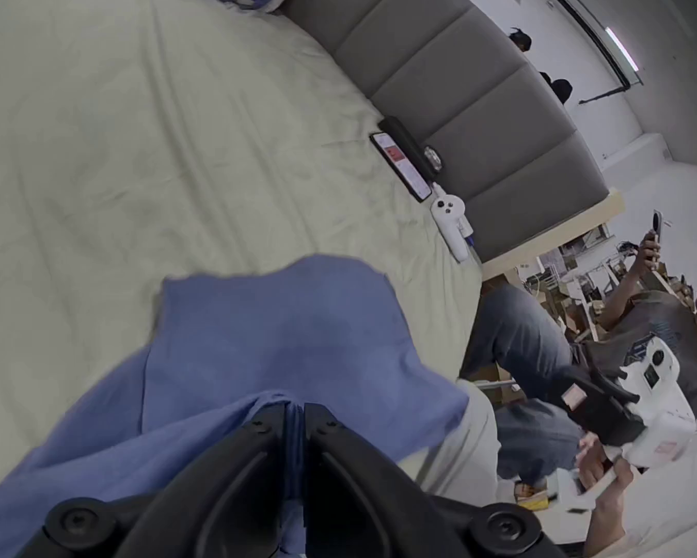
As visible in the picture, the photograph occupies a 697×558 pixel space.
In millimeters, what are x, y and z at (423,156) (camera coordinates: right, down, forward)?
(164, -255, 576)

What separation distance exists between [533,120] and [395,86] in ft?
1.017

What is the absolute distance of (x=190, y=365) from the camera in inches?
5.87

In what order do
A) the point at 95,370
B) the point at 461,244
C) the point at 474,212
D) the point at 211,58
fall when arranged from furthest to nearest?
the point at 474,212 > the point at 461,244 > the point at 211,58 > the point at 95,370

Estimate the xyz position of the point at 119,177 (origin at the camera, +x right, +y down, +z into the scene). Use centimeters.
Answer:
(-16.9, -7.9, 16.5)

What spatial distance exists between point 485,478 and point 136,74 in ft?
2.103

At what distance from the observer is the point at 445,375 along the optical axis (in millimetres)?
363

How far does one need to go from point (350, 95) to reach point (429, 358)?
20.79 inches

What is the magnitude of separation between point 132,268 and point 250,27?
56.7cm

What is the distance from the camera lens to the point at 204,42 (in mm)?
305

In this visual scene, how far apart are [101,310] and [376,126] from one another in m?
0.581

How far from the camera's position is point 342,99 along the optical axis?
1.662 feet

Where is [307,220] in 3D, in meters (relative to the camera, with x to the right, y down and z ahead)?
(-0.041, -0.060, 0.292)

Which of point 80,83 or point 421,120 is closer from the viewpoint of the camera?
point 80,83

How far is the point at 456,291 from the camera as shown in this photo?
0.491m

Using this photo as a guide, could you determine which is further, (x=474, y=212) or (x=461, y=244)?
(x=474, y=212)

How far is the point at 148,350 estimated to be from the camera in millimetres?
144

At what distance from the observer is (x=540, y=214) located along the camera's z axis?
21.85 inches

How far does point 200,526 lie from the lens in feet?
0.132

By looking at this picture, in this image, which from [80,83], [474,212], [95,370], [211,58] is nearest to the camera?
[95,370]

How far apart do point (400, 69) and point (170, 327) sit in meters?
0.676

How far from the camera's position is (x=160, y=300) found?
16.2 cm

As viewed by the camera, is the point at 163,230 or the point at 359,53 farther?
the point at 359,53
